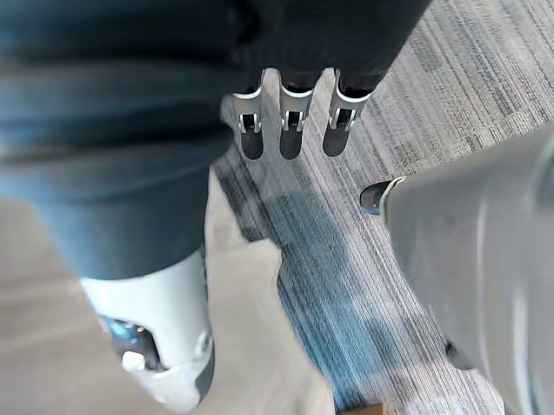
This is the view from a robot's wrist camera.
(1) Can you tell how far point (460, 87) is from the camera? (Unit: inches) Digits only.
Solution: 19.1
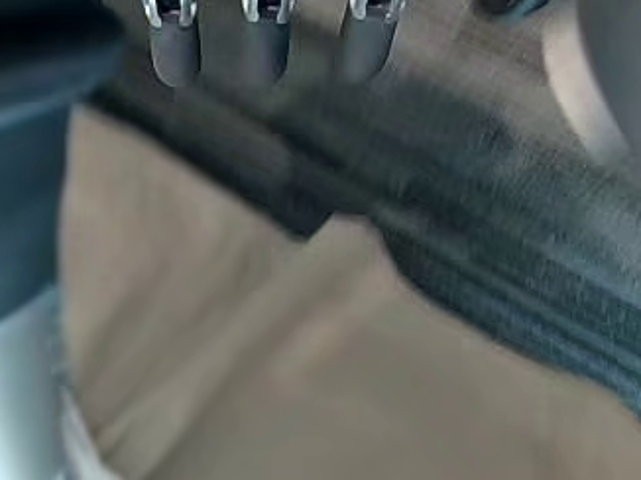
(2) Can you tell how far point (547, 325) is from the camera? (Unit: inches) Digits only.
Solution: 26.4
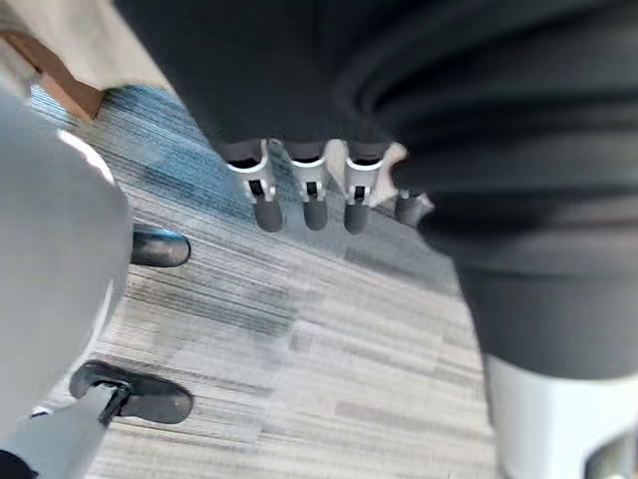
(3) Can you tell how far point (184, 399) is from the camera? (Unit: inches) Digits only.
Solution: 20.2
